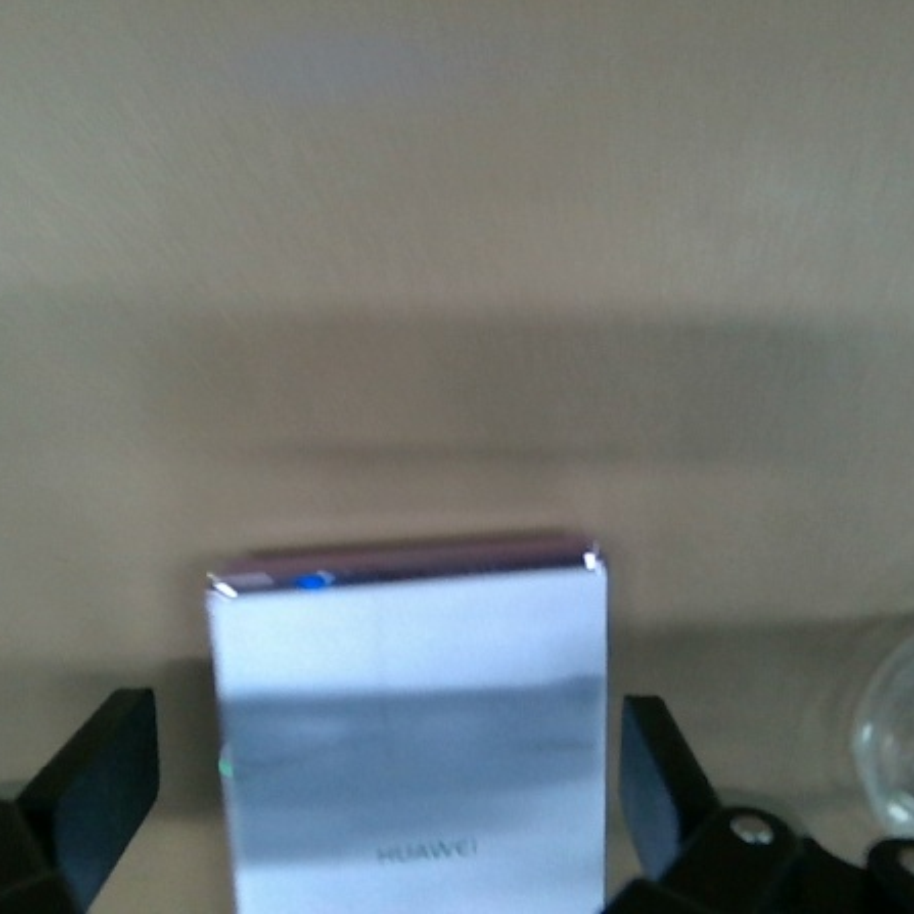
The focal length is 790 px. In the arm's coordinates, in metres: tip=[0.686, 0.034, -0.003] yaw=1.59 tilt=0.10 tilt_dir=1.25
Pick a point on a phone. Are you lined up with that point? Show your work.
Phone: at (405, 733)
Spot straight below the gripper: (396, 714)
Gap right in the image: about 0.002 m
Gap up in the image: about 0.001 m
Image right, in the arm's axes = (cos(yaw), sin(yaw)) = (cos(1.59), sin(1.59)) = (-0.019, 1.000)
Image up, in the arm's axes = (-sin(yaw), cos(yaw)) = (-1.000, -0.019)
Move = gap right * image right + gap up * image up = 0.002 * (-0.019, 1.000) + 0.001 * (-1.000, -0.019) = (-0.001, 0.002) m
New position = tip + move = (0.686, 0.034) + (-0.001, 0.002) = (0.685, 0.036) m
Distance to move = sqrt((-0.001)^2 + 0.002^2) = 0.002 m
Lined up (within 0.02 m)? 0.002 < 0.02, so yes
